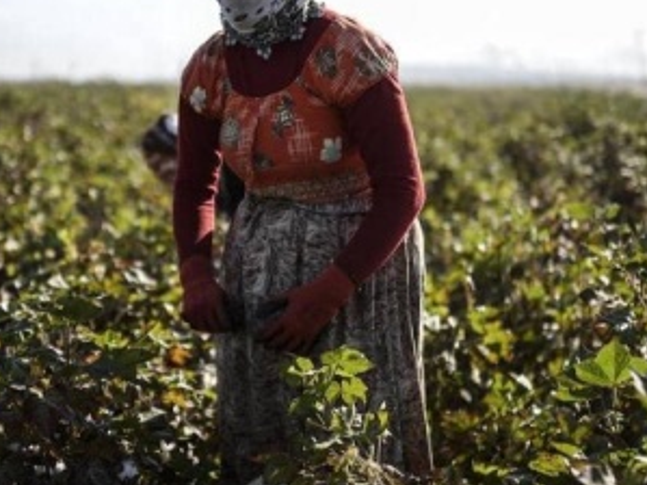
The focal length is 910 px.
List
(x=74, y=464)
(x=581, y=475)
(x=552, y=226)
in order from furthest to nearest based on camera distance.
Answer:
(x=552, y=226) → (x=74, y=464) → (x=581, y=475)

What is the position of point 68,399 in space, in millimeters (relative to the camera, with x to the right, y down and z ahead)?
(-496, 304, 1739)

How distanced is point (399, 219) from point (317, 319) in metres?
0.25

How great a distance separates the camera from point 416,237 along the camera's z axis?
205cm

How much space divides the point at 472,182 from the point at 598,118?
5.31 metres

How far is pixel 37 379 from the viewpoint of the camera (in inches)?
70.3

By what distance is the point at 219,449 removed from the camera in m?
2.39

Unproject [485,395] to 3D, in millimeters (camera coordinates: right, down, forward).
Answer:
(534, 504, 3046)

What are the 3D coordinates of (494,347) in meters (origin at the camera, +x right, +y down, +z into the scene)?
(0.60, 0.37, 3.27)

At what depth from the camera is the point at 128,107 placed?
16767 mm

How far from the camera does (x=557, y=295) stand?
3526mm

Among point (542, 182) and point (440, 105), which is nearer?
point (542, 182)

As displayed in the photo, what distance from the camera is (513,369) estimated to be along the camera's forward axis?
3381 mm

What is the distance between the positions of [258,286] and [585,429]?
0.73m

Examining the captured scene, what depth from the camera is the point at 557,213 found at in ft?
15.0

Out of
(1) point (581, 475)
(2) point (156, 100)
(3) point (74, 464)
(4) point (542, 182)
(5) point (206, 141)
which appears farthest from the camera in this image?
(2) point (156, 100)

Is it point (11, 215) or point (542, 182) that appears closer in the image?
point (11, 215)

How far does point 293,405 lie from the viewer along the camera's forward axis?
156cm

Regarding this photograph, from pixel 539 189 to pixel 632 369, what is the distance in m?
5.89

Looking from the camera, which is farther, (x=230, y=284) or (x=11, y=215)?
(x=11, y=215)

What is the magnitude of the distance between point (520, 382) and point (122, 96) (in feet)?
63.2

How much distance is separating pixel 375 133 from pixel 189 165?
51cm

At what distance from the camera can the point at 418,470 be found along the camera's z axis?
6.78 ft
